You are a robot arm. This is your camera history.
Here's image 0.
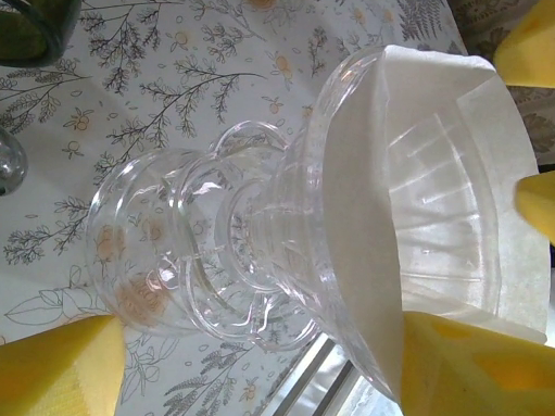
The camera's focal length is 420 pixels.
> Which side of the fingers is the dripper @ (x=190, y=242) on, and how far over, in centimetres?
left 3.9
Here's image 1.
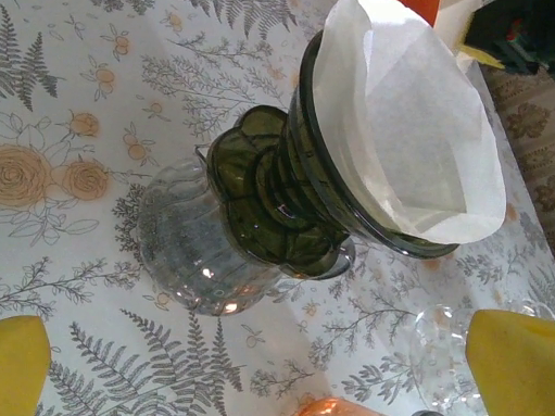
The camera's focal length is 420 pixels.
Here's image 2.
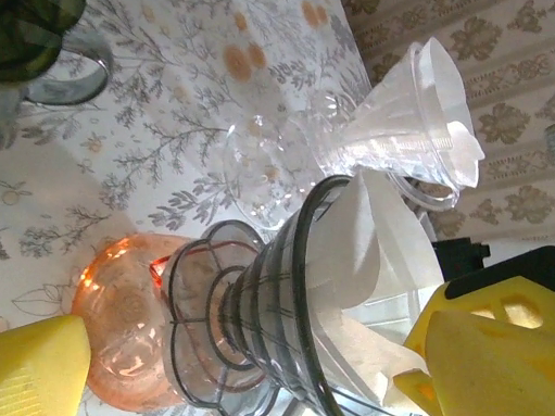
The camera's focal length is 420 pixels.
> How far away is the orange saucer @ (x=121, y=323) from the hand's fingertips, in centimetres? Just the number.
19.3
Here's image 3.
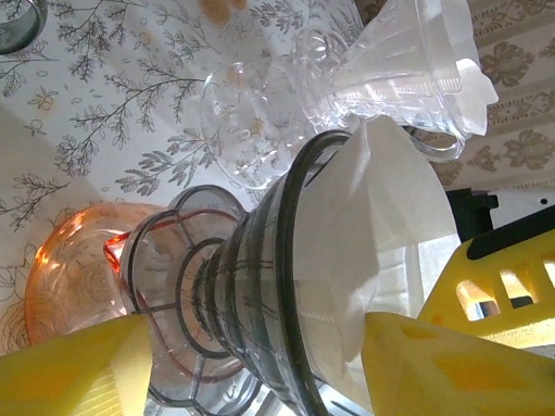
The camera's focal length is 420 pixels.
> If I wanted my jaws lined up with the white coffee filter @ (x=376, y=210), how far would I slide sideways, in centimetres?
right 3.2
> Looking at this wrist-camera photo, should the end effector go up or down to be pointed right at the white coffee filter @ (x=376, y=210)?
up
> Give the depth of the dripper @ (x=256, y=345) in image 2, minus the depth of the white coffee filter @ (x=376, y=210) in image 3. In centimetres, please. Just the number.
5.3
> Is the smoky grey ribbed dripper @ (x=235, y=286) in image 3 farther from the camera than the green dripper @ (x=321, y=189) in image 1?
No
